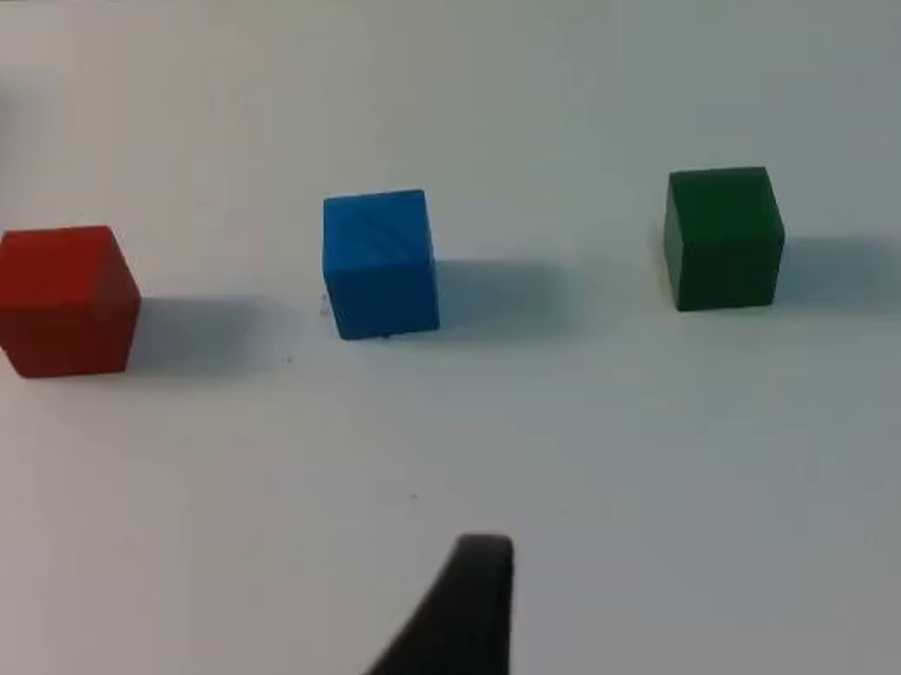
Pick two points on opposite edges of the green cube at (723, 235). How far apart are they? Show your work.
True span ≈ 6.8 cm
Endpoints: (719, 170), (728, 307)
Span in pixels = √((728 − 719)² + (307 − 170)²) = 137 px
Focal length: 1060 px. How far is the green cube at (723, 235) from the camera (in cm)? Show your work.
Distance = focal length × true span ÷ span in pixels = 1060 × 6.8 ÷ 137 = 52.6 cm
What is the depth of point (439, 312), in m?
0.53
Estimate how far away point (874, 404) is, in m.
0.49
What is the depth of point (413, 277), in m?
0.49
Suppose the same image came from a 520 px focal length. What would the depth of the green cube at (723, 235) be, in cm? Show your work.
Distance = focal length × true span ÷ span in pixels = 520 × 6.8 ÷ 137 = 25.8 cm
